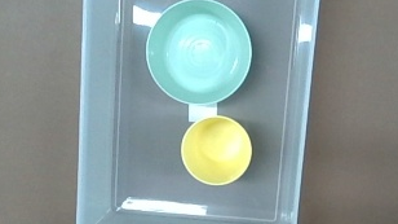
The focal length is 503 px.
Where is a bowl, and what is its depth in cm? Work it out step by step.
Pixel: (198, 51)
Opposite edges: (146, 51), (251, 51)
Size in pixels = 251 - 146 = 105 px
Physical size ~ 12.3 cm
Distance from the camera = focal length * physical size / size in pixels = 503 * 12.3 / 105 = 58.9 cm
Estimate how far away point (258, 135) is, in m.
0.635
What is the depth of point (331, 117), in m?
0.630
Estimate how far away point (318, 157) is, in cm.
63.8
